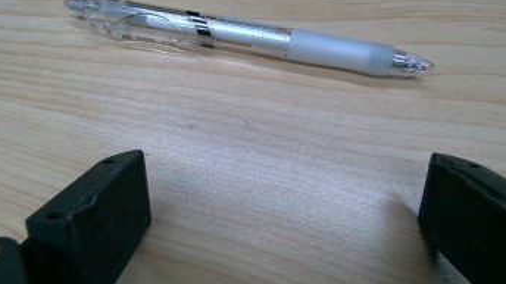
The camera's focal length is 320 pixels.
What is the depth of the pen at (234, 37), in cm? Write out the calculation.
Real span ≈ 15.0 cm
Edge pixels: (69, 11), (431, 69)
Span in pixels = sqrt((431 - 69)^2 + (69 - 11)^2) = 367 px
Distance from the camera = focal length * real span / span in pixels = 320 * 15.0 / 367 = 13.1 cm
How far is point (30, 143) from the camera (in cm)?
11.2
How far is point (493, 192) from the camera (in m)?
0.07
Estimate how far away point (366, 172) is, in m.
0.11
